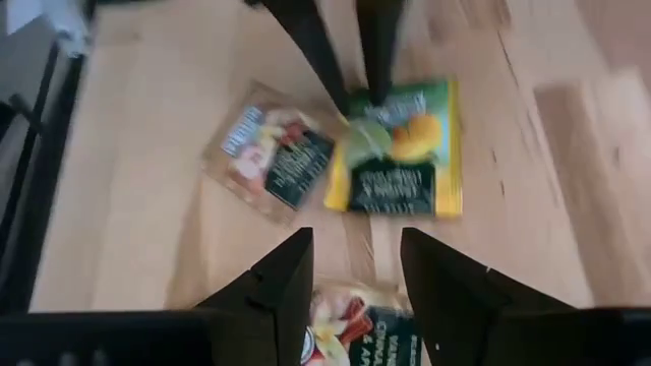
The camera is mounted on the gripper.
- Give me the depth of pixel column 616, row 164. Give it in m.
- 0.145 metres.
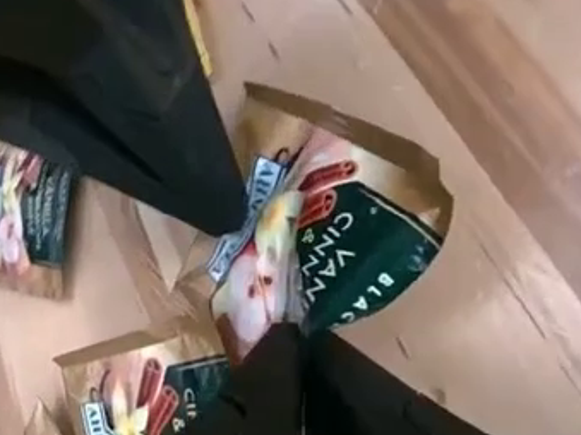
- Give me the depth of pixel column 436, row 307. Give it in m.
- 0.101 metres.
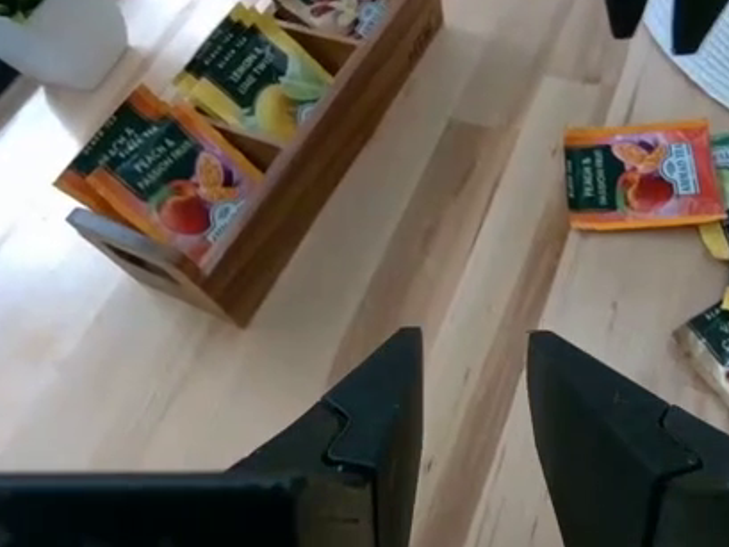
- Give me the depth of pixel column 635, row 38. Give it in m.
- 0.337 metres.
